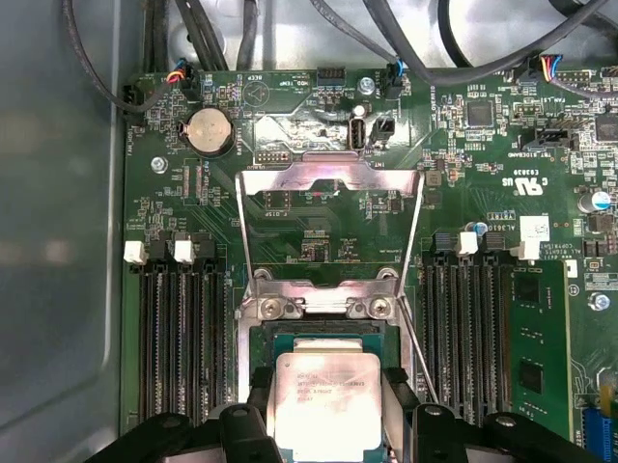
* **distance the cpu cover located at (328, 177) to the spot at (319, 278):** 1.8 in.
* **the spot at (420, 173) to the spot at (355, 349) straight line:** 3.2 in.
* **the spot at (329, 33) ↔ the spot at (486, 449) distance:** 7.3 in.
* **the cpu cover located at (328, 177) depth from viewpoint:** 6.8 in.
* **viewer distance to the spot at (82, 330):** 5.7 in.
